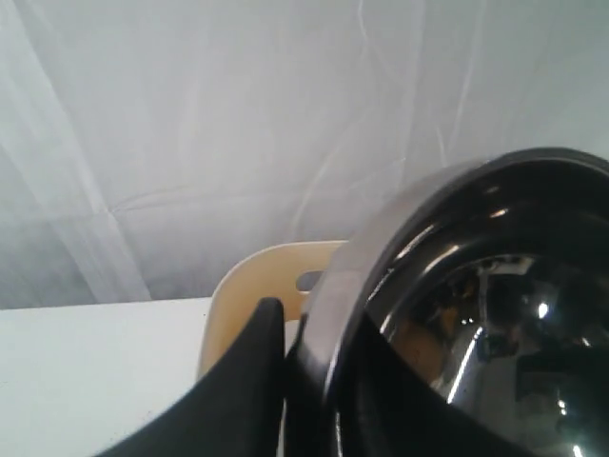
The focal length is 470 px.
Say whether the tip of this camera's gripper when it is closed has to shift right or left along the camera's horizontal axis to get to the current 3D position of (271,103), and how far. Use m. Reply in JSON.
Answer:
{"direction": "left", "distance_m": 0.027}

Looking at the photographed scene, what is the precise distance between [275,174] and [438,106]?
152 mm

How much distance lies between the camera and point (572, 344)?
0.129m

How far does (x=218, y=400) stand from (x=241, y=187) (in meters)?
0.368

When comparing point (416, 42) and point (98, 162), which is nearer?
point (416, 42)

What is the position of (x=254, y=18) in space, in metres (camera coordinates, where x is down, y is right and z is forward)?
(-0.133, -0.034, 0.332)

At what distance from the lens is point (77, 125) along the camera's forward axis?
1.259 ft

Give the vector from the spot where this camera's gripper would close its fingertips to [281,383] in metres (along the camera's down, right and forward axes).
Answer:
(0.003, -0.006, -0.026)

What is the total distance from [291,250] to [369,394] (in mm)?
226

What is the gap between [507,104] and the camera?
0.392 metres

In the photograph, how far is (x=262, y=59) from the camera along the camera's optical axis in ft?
1.152

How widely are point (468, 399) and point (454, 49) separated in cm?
29.4

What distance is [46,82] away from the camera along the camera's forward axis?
0.357 metres

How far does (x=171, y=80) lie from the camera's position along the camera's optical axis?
0.359 metres

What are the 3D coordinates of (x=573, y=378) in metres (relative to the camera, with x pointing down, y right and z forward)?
(0.046, 0.073, 0.127)

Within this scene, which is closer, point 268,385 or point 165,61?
point 268,385

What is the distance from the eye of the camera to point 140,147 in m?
0.401

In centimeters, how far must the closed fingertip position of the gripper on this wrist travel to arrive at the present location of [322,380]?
3.7

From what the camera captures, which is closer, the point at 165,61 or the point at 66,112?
the point at 165,61

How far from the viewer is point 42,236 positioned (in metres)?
0.467

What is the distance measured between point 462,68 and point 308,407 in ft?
1.116

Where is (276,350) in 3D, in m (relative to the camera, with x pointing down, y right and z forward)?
(0.028, -0.005, 0.091)

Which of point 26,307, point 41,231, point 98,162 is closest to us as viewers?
point 98,162

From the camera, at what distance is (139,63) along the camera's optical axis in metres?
0.349

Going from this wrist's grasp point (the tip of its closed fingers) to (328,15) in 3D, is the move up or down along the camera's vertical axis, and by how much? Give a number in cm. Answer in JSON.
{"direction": "up", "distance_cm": 16.7}

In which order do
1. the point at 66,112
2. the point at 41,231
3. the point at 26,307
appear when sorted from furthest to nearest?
the point at 26,307, the point at 41,231, the point at 66,112
